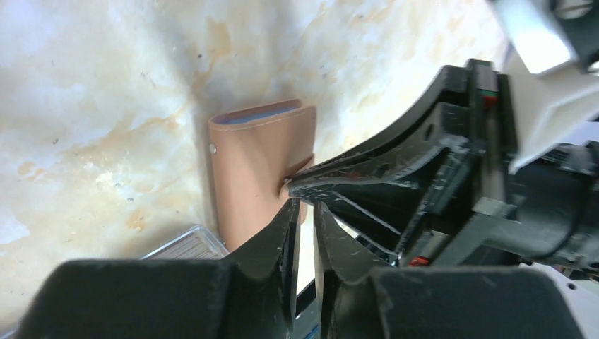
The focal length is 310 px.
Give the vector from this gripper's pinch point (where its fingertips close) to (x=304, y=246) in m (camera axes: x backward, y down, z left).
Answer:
(-0.161, 0.059, 0.000)

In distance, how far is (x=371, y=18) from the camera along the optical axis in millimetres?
236

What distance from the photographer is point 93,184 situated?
15.3cm

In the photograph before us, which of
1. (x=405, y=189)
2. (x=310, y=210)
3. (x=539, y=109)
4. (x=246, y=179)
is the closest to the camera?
(x=539, y=109)

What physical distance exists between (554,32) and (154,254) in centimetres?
21.6

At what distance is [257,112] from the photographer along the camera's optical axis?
0.19m

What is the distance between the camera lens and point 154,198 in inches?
7.01

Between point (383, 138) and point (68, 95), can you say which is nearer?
point (68, 95)

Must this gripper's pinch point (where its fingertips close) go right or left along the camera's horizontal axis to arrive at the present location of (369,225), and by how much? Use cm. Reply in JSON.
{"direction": "right", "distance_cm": 4.1}

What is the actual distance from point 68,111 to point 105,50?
3.2cm

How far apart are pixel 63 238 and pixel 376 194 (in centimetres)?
16.6

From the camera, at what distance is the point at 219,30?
162 mm

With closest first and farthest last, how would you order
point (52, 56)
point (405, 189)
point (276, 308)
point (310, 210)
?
point (276, 308) < point (52, 56) < point (405, 189) < point (310, 210)

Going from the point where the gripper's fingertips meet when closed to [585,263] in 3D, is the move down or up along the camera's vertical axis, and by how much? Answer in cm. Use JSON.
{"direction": "down", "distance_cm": 2.1}

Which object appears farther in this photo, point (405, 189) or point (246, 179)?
point (246, 179)

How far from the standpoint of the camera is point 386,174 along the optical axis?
5.65 inches

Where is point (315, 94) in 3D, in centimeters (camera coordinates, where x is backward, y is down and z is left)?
(-23.0, -5.6, -0.8)

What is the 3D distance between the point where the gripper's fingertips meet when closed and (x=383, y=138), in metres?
0.06

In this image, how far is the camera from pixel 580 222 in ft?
0.41

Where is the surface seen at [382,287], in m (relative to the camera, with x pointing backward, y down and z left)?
(-0.035, 0.014, -0.009)

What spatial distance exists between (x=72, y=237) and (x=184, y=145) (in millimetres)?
73

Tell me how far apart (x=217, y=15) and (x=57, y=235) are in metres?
0.14

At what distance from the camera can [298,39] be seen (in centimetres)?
19.9

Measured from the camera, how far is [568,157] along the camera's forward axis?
0.13m

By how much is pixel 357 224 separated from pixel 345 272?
5.09 inches

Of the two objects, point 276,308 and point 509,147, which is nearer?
point 276,308

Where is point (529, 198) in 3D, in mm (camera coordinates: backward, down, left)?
(-128, 12, -95)
